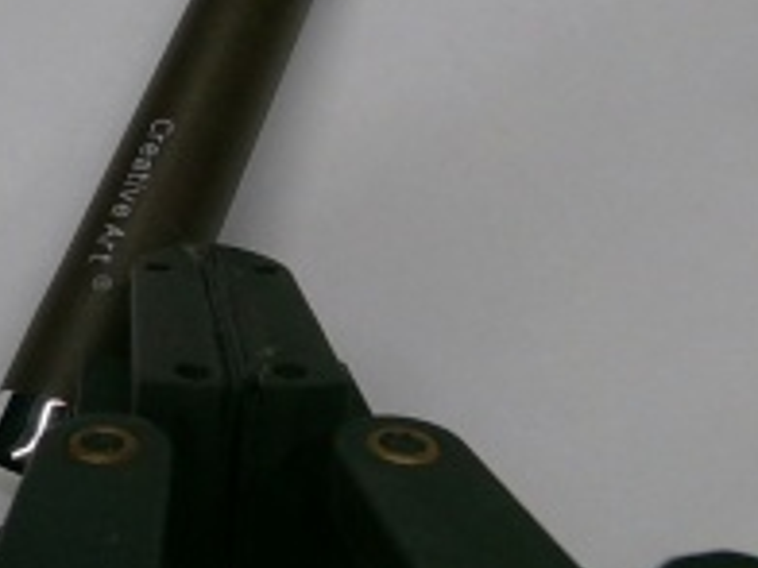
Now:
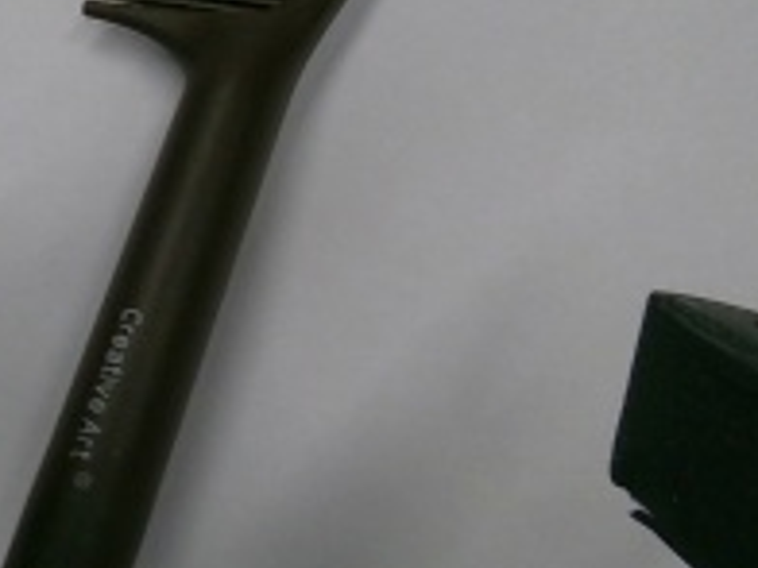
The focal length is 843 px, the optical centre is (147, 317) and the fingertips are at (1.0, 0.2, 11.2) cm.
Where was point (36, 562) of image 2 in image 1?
[43, 369]
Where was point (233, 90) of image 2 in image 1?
out of view
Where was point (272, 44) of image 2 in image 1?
out of view
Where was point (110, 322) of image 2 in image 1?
[138, 136]
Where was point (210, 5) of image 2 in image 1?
out of view
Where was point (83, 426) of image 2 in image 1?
[104, 232]
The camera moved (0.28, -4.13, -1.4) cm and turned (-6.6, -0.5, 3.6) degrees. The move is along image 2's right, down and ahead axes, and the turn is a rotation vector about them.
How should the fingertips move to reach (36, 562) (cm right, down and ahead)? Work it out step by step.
In image 1: (43, 369)
Lens distortion: small
Without the rotation = (43, 369) rotated by (6.6, 0.5, -3.6) degrees = (51, 278)
Disparity in y = 278 − 562 = -284 px
Pixels from centre = 278 − 317 = -39 px
Depth = (focal length × move down − pixels from centre × move ahead) ÷ disparity = (843 × (-4.13) − (-39) × (-1.4)) ÷ (-284) = (-3481.59 − 54.6) ÷ (-284) = -3536.19 ÷ (-284) = 12.5 cm
Right of the camera = (x − centre x) × depth ÷ focal length = (36 − 147) × 12.5 ÷ 843 = -1.6 cm
Down from the camera = (y − centre y) × depth ÷ focal length = (562 − 317) × 12.5 ÷ 843 = 3.6 cm
From the fingertips = (right, down, depth) − fingertips = (-1.6, 3.6, 12.5) − (1.0, 0.2, 11.2) = (-2.6, 3.4, 1.3) cm
If I closed now, would that point be between the fingertips? no
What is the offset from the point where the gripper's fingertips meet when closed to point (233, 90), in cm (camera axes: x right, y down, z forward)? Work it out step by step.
In image 1: out of view, so can't triangulate
Depth ≈ 14.6 cm
Right of the camera = (x − centre x) × depth ÷ focal length = (233 − 147) × 14.6 ÷ 843 = 1.5 cm
Down from the camera = (y − centre y) × depth ÷ focal length = (90 − 317) × 14.6 ÷ 843 = -3.9 cm
From the fingertips = (right, down, depth) − fingertips = (1.5, -3.9, 14.6) − (1.0, 0.2, 11.2) = (0.5, -4.1, 3.4) cm
If I closed now, would that point be between the fingertips? no
